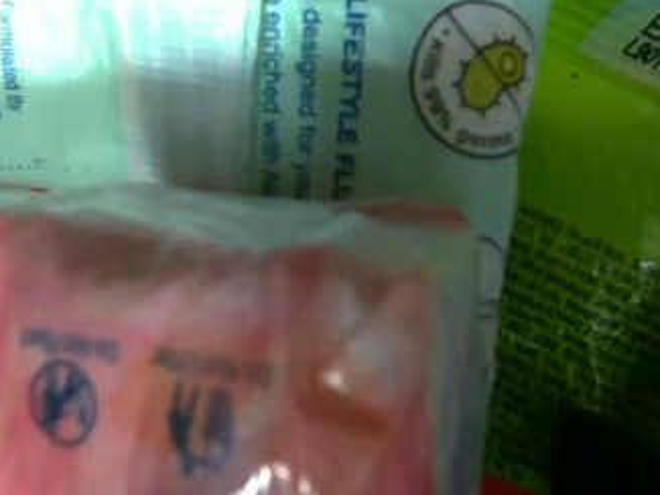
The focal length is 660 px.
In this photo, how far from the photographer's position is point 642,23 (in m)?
0.082

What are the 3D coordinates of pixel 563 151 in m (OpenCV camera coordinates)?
(0.028, -0.012, 0.085)

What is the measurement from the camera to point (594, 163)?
86 millimetres

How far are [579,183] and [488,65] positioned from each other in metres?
0.022

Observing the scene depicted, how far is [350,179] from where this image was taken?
0.074m

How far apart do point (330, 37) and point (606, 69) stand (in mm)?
36

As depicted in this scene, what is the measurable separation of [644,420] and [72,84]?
8.3 centimetres

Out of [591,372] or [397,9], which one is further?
[591,372]

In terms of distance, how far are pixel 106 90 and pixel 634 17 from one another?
6.3 cm

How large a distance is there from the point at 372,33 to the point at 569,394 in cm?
5.4

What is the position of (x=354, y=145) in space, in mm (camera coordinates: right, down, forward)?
(2, -11, 73)

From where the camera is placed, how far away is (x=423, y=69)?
0.235 feet

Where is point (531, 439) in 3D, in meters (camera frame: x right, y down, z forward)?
(0.026, 0.025, 0.093)

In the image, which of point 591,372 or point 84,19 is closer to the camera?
point 84,19

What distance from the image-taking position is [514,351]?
0.090 m

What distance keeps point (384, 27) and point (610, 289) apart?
4.4 centimetres

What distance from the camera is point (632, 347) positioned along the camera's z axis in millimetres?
91

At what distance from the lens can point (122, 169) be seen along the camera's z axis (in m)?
0.074

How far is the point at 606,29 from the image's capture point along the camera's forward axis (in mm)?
83

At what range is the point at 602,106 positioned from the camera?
85mm
